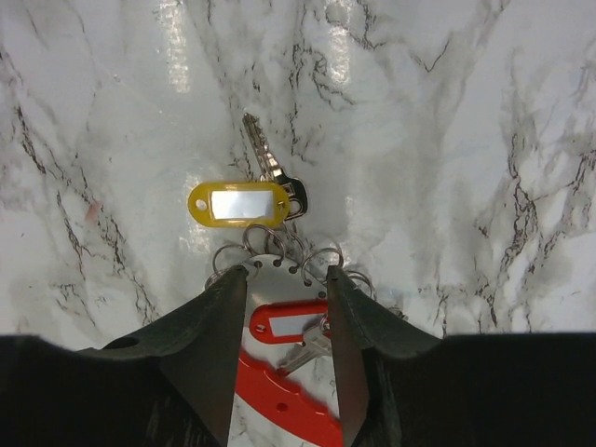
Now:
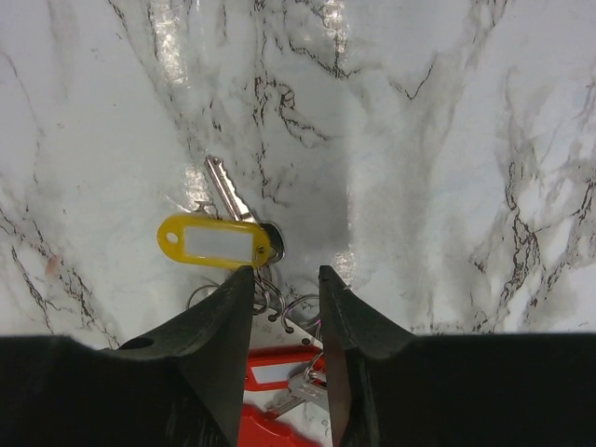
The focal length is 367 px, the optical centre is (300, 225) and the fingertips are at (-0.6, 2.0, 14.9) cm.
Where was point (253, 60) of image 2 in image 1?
[293, 29]
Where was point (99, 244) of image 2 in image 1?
[138, 192]
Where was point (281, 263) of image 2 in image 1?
[303, 218]
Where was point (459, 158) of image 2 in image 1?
[468, 128]
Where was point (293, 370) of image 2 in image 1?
[308, 322]
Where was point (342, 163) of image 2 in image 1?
[364, 126]
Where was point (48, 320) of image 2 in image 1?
[82, 266]
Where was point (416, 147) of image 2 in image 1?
[431, 116]
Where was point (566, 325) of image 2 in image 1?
[560, 293]
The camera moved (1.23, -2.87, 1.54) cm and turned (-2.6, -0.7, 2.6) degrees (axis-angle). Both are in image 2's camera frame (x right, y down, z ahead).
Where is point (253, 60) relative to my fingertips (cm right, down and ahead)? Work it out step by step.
Same point in image 1: (293, 29)
Lens distortion: small
Without the rotation = (293, 29) rotated by (2.6, 0.7, -2.6) degrees = (288, 8)
Shift in y = 8 - 60 = -52 px
Pixels from centre = 8 - 225 = -217 px
Depth = (focal length × move down - pixels from centre × move ahead) / shift = (367 × (-2.87) - (-217) × 1.54) / (-52) = (-1053.29 - (-334.18)) / (-52) = -719.11 / (-52) = 13.8 cm
Right of the camera = (x - centre x) × depth / focal length = (253 - 300) × 13.8 / 367 = -1.8 cm
Down from the camera = (y - centre y) × depth / focal length = (60 - 225) × 13.8 / 367 = -6.2 cm
From the fingertips = (right, down, depth) - fingertips = (-1.8, -6.2, 13.8) - (-0.6, 2.0, 14.9) = (-1.2, -8.2, -1.1) cm
Between the fingers? no
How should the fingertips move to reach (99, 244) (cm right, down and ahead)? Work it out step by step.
Same point in image 1: (138, 192)
Lens distortion: small
Without the rotation = (138, 192) rotated by (2.6, 0.7, -2.6) degrees = (141, 183)
Shift in y = 183 - 244 = -61 px
Pixels from centre = 183 - 225 = -42 px
Depth = (focal length × move down - pixels from centre × move ahead) / shift = (367 × (-2.87) - (-42) × 1.54) / (-61) = (-1053.29 - (-64.68)) / (-61) = -988.61 / (-61) = 16.2 cm
Right of the camera = (x - centre x) × depth / focal length = (99 - 300) × 16.2 / 367 = -8.9 cm
Down from the camera = (y - centre y) × depth / focal length = (244 - 225) × 16.2 / 367 = 0.8 cm
From the fingertips = (right, down, depth) - fingertips = (-8.9, 0.8, 16.2) - (-0.6, 2.0, 14.9) = (-8.3, -1.2, 1.3) cm
Between the fingers? no
